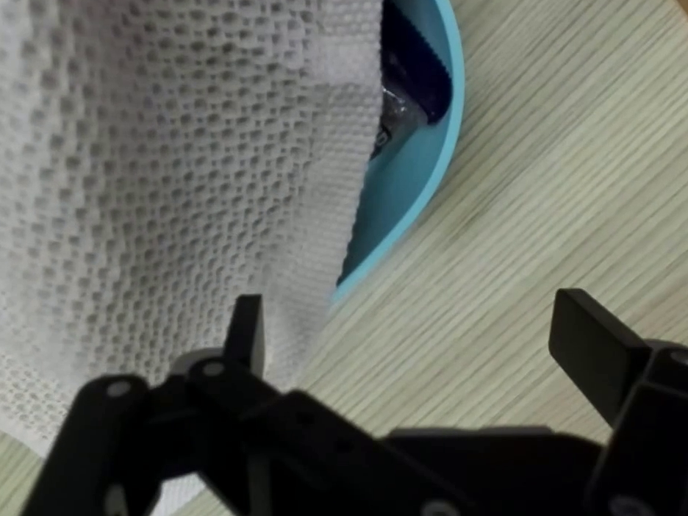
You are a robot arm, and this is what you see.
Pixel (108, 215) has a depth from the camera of 0.128 m.
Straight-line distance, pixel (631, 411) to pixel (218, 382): 0.074 m.
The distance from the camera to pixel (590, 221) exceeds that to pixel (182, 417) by 0.119 m.
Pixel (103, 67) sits 0.114 m from the camera.
